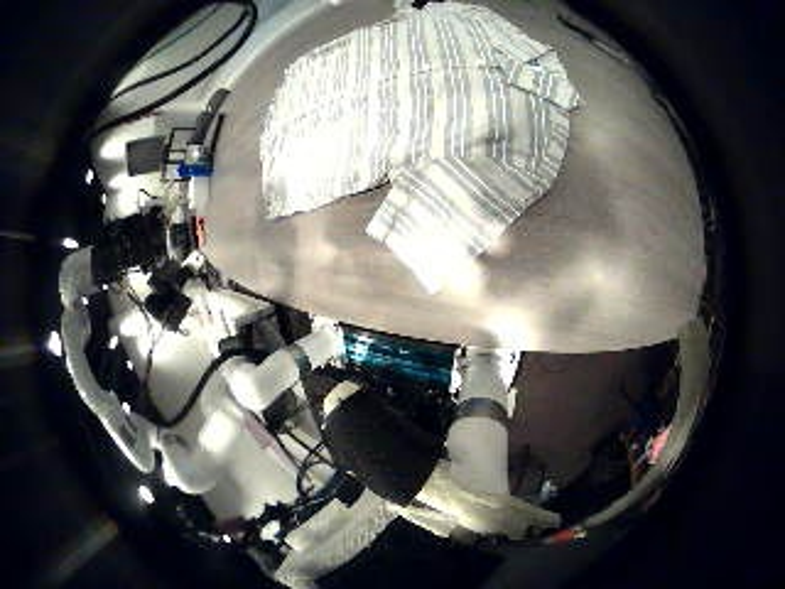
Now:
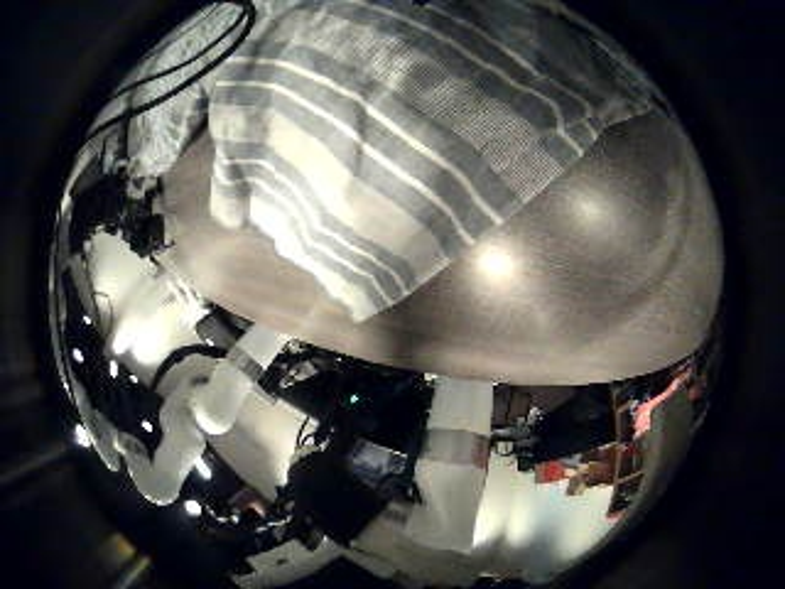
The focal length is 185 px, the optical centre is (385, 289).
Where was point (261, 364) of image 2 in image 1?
[311, 362]
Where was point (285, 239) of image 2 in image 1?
[403, 251]
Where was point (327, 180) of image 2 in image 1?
[432, 229]
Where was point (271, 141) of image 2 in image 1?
[411, 210]
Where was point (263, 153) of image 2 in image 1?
[405, 214]
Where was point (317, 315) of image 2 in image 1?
[399, 300]
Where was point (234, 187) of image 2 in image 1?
[389, 222]
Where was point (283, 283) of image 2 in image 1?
[384, 279]
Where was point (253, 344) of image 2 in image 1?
[309, 345]
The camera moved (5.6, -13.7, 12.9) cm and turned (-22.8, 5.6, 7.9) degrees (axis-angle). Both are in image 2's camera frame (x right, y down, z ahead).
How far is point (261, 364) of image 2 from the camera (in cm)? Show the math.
Same point in image 1: (311, 362)
Lens distortion: too large to triangulate
Estimated depth ≈ 36.0 cm
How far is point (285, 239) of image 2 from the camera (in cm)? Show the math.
Same point in image 1: (403, 251)
Lens distortion: too large to triangulate
Estimated depth ≈ 11.8 cm
